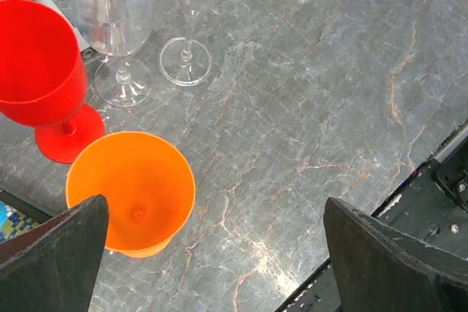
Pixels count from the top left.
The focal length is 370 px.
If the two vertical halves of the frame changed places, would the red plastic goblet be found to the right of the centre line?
yes
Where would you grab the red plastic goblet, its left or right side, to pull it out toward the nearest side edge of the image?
left
